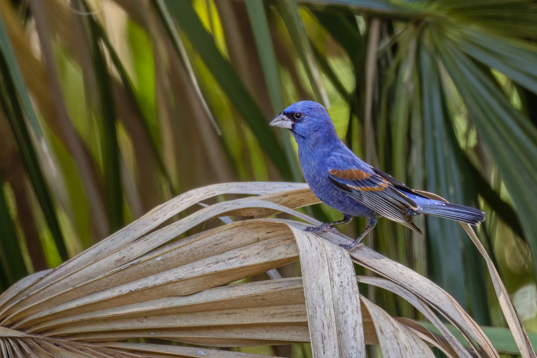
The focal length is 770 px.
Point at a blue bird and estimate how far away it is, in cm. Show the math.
Location: (356, 178)
Edge pixels: (271, 122), (477, 223)
Span in the image = √((477 - 271)² + (223 - 122)²) = 229 px
Real span ≈ 15.3 cm
Depth = focal length · real span / span in the image = 770 · 15.3 / 229 = 51.4 cm
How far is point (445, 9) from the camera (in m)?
0.558
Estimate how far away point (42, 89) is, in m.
0.650
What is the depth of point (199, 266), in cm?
39.8
